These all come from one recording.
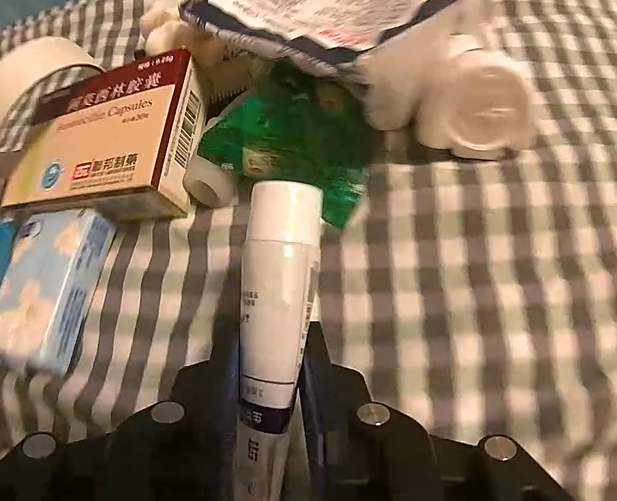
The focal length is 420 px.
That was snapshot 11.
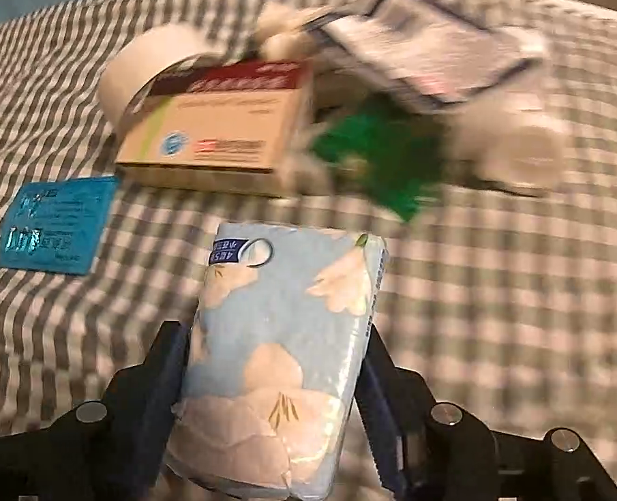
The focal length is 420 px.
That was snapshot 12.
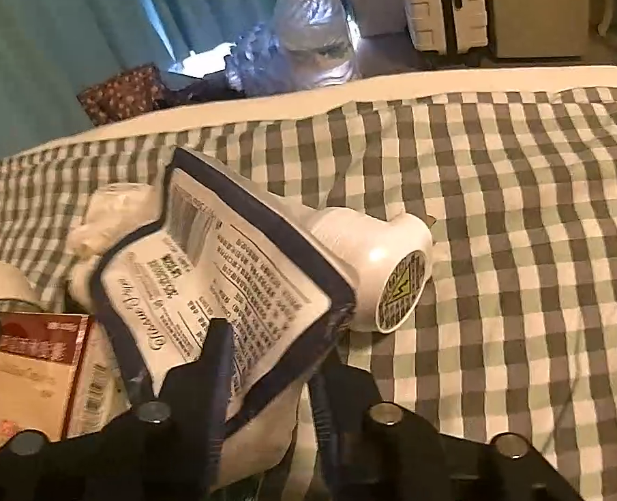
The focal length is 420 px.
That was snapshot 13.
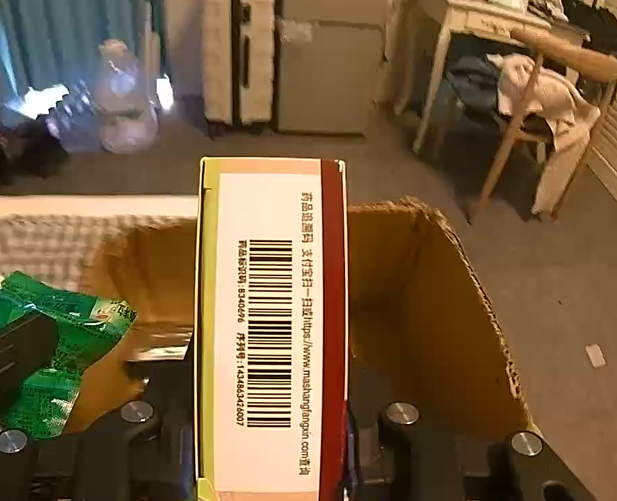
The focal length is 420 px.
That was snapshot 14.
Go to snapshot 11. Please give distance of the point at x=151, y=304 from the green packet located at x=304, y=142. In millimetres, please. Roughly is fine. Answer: approx 88 mm
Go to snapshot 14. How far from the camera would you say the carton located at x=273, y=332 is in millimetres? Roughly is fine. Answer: Estimated at 84 mm.
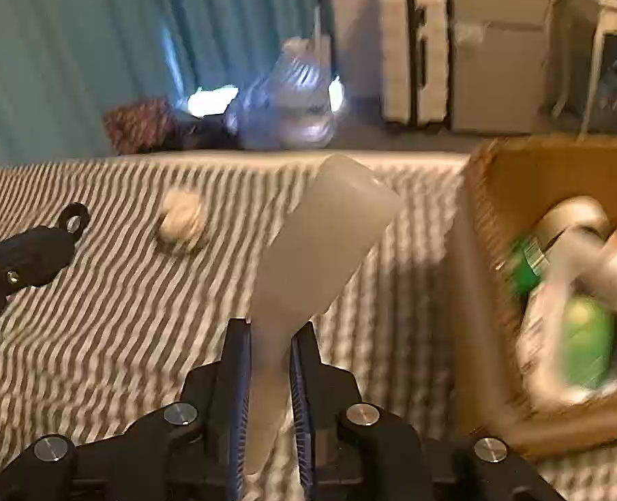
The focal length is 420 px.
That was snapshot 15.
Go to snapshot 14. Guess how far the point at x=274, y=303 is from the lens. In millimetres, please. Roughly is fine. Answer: Looks like 86 mm.
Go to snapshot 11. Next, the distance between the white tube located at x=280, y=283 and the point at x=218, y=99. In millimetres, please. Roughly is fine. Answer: It's about 119 mm.
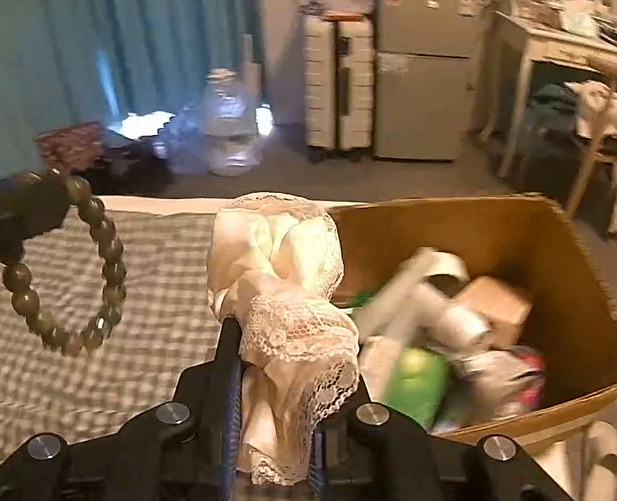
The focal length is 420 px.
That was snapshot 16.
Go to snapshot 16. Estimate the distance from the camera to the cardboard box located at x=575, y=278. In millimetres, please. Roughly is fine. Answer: The depth is 368 mm.
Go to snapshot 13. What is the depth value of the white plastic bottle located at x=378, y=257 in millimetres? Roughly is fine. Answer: Estimated at 148 mm.
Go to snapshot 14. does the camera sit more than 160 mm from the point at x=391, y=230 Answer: yes
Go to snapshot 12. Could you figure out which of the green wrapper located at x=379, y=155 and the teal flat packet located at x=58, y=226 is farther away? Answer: The teal flat packet is farther.
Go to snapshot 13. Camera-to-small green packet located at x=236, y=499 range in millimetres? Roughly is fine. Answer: About 141 mm from the camera.
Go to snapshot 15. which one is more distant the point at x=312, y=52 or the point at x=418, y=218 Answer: The point at x=312, y=52 is the more distant one.
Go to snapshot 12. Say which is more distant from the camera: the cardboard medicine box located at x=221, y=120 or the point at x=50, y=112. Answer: That's the point at x=50, y=112.
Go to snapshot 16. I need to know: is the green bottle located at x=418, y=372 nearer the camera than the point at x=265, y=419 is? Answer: no
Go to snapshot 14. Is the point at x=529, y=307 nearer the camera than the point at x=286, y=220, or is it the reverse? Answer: Should be the point at x=286, y=220.
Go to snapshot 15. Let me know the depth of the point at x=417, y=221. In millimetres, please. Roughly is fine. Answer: It's about 481 mm away.
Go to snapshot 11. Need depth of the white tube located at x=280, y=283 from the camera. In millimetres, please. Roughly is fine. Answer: Maybe 104 mm.
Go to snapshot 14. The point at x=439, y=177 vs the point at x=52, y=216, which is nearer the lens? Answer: It's the point at x=52, y=216.
